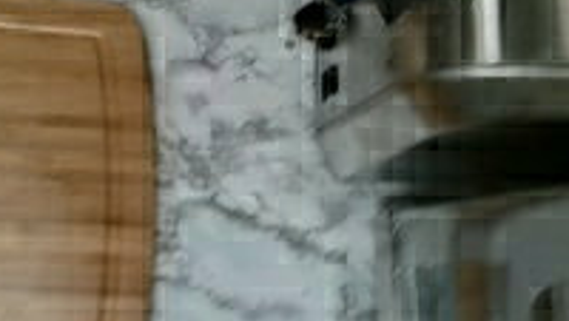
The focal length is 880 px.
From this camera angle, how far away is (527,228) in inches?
11.38

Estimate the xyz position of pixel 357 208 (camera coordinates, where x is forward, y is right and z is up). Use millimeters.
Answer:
(503, 41, -28)

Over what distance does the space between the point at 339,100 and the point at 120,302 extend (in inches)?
6.06

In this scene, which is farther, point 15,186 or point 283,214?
point 283,214

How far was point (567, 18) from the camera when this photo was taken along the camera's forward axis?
0.343 m

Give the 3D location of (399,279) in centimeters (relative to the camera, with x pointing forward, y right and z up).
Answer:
(44.4, 5.7, -6.0)

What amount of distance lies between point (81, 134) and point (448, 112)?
8.03 inches

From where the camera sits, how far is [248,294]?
484 mm

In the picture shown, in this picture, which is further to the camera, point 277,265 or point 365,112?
point 277,265

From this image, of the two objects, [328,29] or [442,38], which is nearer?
[442,38]

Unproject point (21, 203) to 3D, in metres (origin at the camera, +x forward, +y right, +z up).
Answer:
(0.449, -0.137, -0.022)

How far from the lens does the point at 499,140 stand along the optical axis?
375mm

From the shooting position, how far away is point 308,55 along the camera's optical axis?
51.0cm

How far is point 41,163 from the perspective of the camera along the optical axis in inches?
17.86

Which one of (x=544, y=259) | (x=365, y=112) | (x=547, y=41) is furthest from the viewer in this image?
(x=365, y=112)

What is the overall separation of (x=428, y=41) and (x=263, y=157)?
16.5 cm

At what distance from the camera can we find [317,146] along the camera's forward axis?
0.504 metres

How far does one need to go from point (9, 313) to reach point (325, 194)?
0.184 meters

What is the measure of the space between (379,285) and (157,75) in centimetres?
16.8

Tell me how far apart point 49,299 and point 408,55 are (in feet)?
0.730

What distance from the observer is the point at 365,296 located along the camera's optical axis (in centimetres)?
49.6

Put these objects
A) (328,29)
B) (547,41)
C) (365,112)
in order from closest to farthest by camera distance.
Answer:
(547,41), (365,112), (328,29)

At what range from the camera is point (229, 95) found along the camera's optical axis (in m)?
0.497
